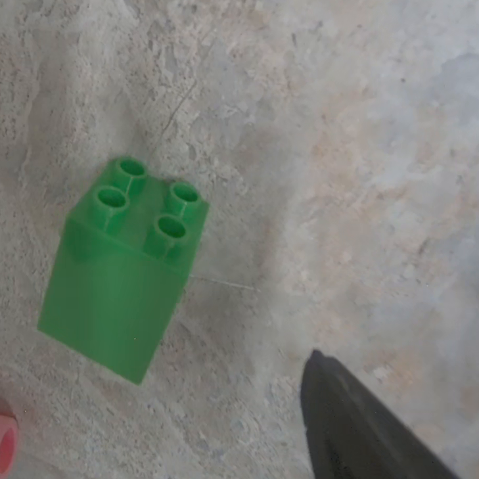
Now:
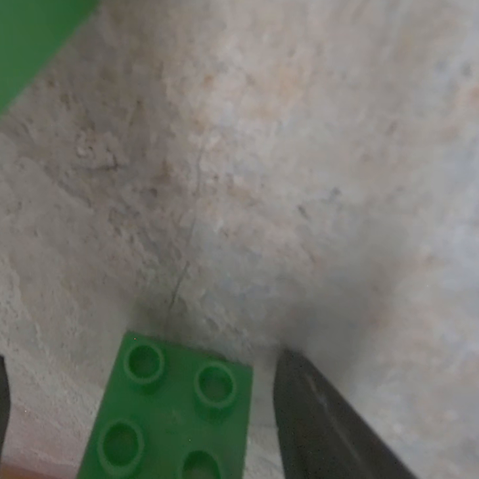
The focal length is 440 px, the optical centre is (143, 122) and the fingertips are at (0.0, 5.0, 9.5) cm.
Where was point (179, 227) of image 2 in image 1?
[200, 45]
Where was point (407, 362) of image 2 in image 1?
[328, 196]
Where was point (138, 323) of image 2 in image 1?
[129, 148]
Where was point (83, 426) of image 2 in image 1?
[16, 289]
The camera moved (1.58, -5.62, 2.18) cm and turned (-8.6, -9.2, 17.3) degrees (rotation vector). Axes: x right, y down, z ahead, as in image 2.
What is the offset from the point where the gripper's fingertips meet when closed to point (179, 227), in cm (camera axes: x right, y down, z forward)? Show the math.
Match in image 1: (200, 45)
Lens distortion: small
Without the rotation = (200, 45) rotated by (8.6, 9.2, -17.3) degrees = (239, -54)
Disparity in y = -54 − 227 = -281 px
Pixels from centre = -54 − 122 = -176 px
Depth = (focal length × move down − pixels from centre × move ahead) ÷ disparity = (440 × (-5.62) − (-176) × 2.18) ÷ (-281) = (-2472.8 − (-383.68)) ÷ (-281) = -2089.12 ÷ (-281) = 7.4 cm
Right of the camera = (x − centre x) × depth ÷ focal length = (179 − 143) × 7.4 ÷ 440 = 0.6 cm
Down from the camera = (y − centre y) × depth ÷ focal length = (227 − 122) × 7.4 ÷ 440 = 1.8 cm
From the fingertips = (right, down, depth) − fingertips = (0.6, 1.8, 7.4) − (0.0, 5.0, 9.5) = (0.6, -3.2, -2.1) cm
Would the fingertips close on that exact spot? no
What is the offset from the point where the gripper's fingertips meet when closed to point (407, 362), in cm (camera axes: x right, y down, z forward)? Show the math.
Match in image 1: (328, 196)
Lens distortion: small
Without the rotation = (328, 196) rotated by (8.6, 9.2, -17.3) degrees = (421, 60)
Disparity in y = 60 − 362 = -302 px
Pixels from centre = 60 − 122 = -62 px
Depth = (focal length × move down − pixels from centre × move ahead) ÷ disparity = (440 × (-5.62) − (-62) × 2.18) ÷ (-302) = (-2472.8 − (-135.16)) ÷ (-302) = -2337.64 ÷ (-302) = 7.7 cm
Right of the camera ≈ 4.7 cm
Down from the camera ≈ 3.9 cm
From the fingertips = (right, down, depth) − fingertips = (4.7, 3.9, 7.7) − (0.0, 5.0, 9.5) = (4.7, -1.1, -1.8) cm
Would the fingertips close on that exact spot? maybe
